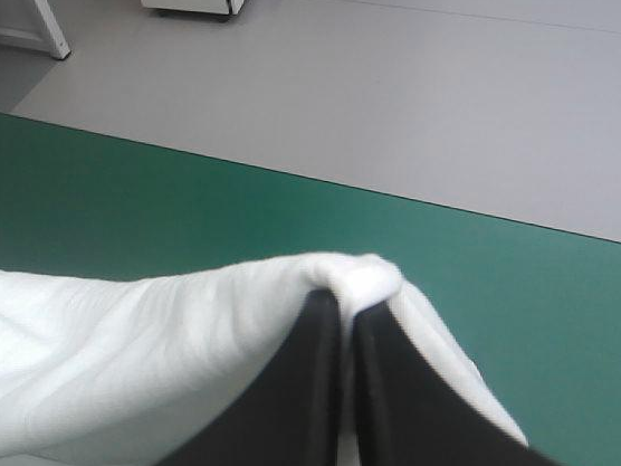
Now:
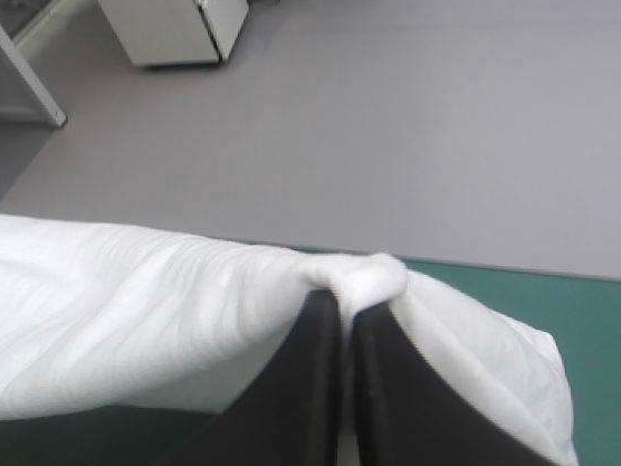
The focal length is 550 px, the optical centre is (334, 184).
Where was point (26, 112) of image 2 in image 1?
[31, 38]
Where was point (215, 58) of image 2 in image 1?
[225, 11]
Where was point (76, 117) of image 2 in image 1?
[80, 52]
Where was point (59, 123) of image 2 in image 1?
[63, 55]
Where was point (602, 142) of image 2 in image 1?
[587, 137]
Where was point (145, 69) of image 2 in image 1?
[155, 12]
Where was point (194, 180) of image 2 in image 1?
[199, 126]
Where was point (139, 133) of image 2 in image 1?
[145, 74]
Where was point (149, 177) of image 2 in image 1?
[153, 117]
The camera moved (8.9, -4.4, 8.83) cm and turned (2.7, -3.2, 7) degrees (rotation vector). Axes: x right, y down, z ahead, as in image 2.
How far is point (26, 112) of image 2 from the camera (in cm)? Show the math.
Same point in image 1: (31, 38)
Lens distortion: small
Without the rotation = (31, 38) rotated by (-2.7, 3.2, -7) degrees = (59, 104)
Parallax in x = 59 − 26 = 33 px
Pixels from centre = 59 − 334 = -275 px
Depth = (focal length × move right − pixels from centre × move ahead) / parallax = (550 × 8.9 − (-275) × 8.83) / 33 = (4895 − (-2428.25)) / 33 = 7323.25 / 33 = 221.9 cm
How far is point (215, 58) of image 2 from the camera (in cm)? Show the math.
Same point in image 1: (225, 11)
Lens distortion: small
Without the rotation = (225, 11) rotated by (-2.7, 3.2, -7) degrees = (240, 53)
Parallax in x = 240 − 215 = 25 px
Pixels from centre = 240 − 334 = -94 px
Depth = (focal length × move right − pixels from centre × move ahead) / parallax = (550 × 8.9 − (-94) × 8.83) / 25 = (4895 − (-830.02)) / 25 = 5725.02 / 25 = 229.0 cm
